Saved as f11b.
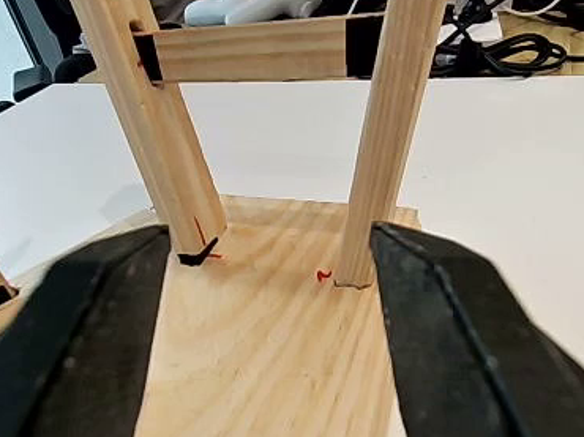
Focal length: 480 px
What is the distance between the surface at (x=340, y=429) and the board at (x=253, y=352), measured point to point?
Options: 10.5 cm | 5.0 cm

5.0 cm

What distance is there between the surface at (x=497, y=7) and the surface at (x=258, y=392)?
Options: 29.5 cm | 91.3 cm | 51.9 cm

51.9 cm

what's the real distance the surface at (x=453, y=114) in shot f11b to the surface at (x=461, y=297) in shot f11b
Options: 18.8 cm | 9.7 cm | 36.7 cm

36.7 cm

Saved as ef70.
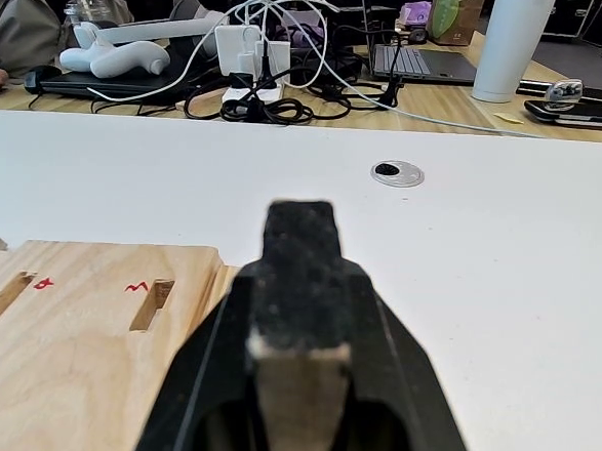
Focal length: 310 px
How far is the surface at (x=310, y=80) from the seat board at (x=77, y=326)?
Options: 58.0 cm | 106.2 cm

58.0 cm

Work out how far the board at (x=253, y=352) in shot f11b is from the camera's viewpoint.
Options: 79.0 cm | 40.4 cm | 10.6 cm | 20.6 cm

20.6 cm

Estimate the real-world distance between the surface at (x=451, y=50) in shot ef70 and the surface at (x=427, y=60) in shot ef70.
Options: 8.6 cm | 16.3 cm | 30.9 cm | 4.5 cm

30.9 cm

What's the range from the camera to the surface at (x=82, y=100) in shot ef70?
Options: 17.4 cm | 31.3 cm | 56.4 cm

56.4 cm

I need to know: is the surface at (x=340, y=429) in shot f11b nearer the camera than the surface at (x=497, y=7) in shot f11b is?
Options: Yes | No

Yes

